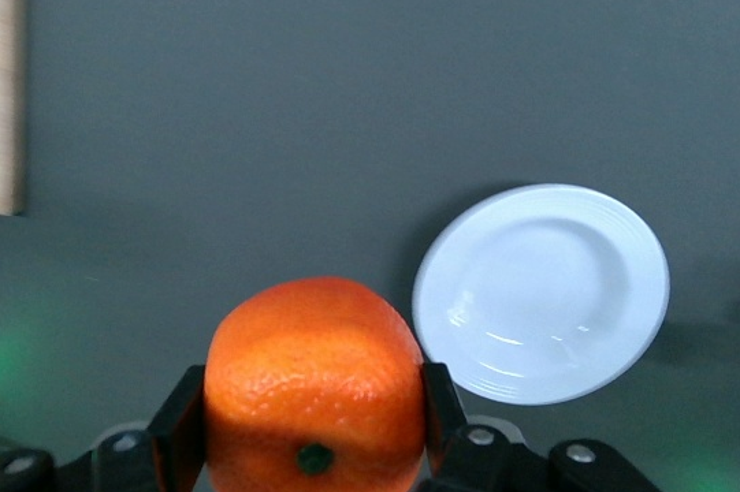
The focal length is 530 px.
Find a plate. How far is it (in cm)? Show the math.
Pixel: (542, 287)
Edge pixels: (413, 294), (668, 294)
Apparent span = 668 - 413 = 255 px
True span ~ 23.1 cm
Depth = focal length * true span / apparent span = 530 * 23.1 / 255 = 48.0 cm
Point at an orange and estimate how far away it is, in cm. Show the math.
Pixel: (313, 381)
Edge pixels: (205, 405), (423, 405)
Apparent span = 423 - 205 = 218 px
True span ~ 5.6 cm
Depth = focal length * true span / apparent span = 530 * 5.6 / 218 = 13.6 cm
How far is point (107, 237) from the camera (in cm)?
48.5
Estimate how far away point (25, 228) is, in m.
0.483
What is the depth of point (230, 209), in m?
0.475
